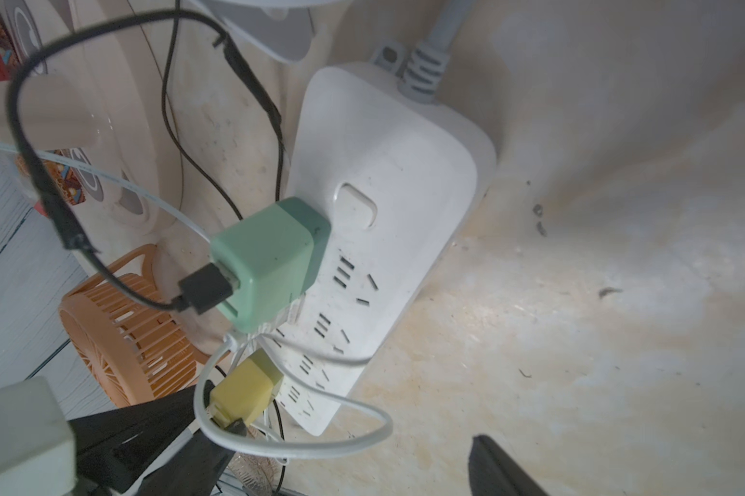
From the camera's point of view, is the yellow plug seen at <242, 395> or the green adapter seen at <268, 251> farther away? The yellow plug
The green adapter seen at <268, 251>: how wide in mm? 45mm
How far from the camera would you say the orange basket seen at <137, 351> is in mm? 276mm
